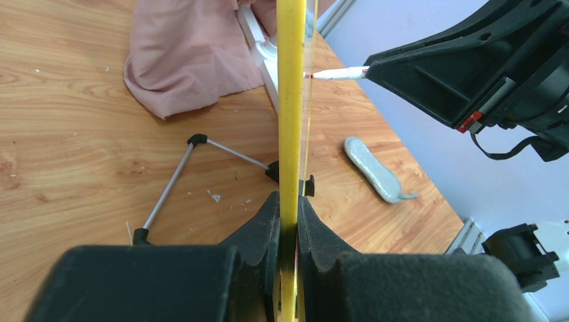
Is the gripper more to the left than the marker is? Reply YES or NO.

YES

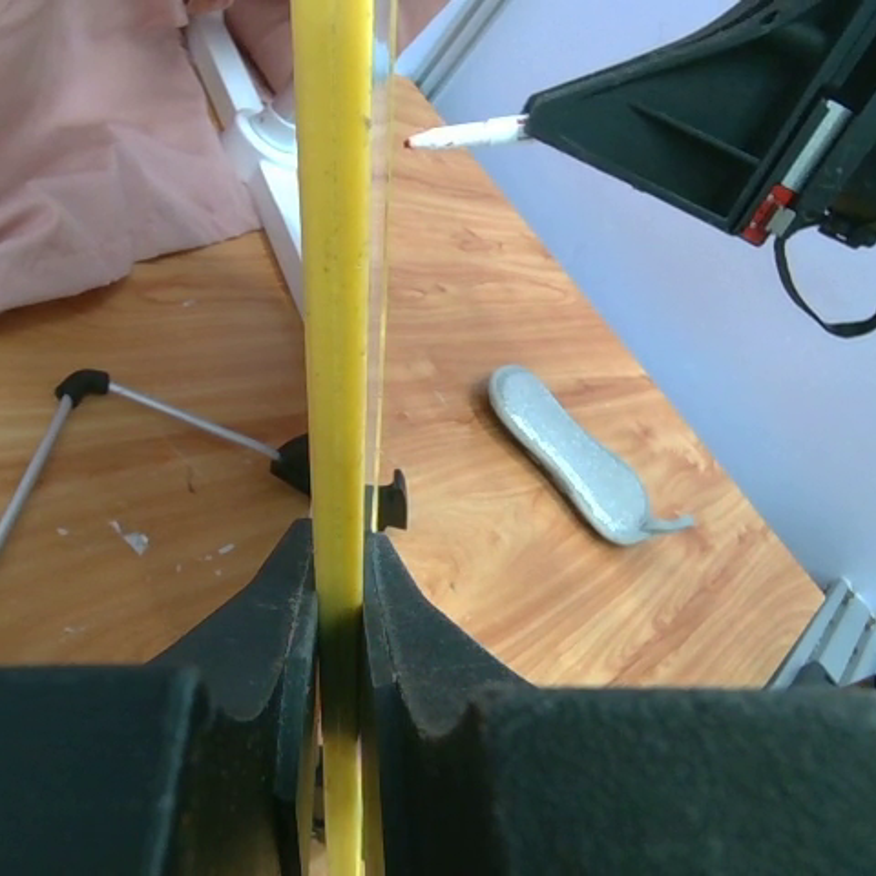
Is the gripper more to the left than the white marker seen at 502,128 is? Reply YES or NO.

YES

